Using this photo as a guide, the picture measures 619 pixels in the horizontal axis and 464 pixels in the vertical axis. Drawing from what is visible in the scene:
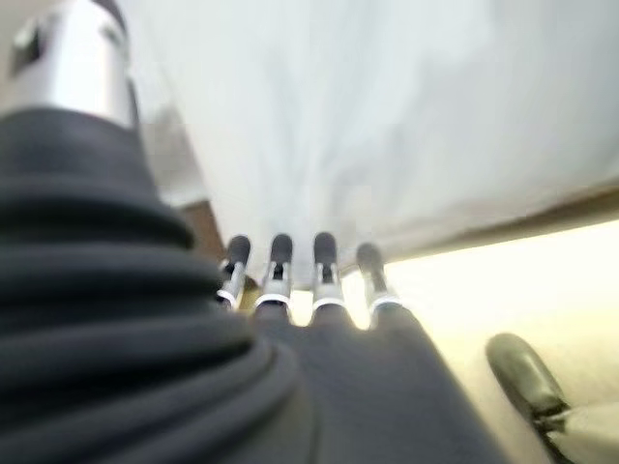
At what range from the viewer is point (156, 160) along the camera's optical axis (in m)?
0.48

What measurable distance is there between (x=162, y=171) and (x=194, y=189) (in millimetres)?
62

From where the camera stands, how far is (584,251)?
0.43 meters

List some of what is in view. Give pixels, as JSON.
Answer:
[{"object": "sheet", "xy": [388, 117]}]

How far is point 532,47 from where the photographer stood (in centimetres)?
18.5

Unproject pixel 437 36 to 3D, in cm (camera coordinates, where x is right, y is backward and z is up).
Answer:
(10.5, -19.8, 13.3)

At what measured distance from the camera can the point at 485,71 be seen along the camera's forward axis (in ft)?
0.65

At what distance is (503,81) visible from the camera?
0.648ft

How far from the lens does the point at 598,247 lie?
0.43 m

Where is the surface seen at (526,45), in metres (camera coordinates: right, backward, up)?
(0.158, -0.185, 0.120)

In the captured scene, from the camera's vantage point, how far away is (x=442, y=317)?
1.669 feet

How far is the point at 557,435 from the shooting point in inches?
15.14
